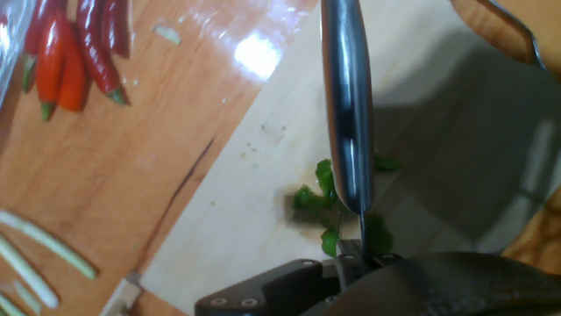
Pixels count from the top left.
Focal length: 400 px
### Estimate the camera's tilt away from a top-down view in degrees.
12

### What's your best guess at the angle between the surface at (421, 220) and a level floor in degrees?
1

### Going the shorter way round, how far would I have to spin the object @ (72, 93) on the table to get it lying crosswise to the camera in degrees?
79

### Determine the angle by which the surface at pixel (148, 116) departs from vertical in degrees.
90

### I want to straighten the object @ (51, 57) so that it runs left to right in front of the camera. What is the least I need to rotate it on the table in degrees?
76

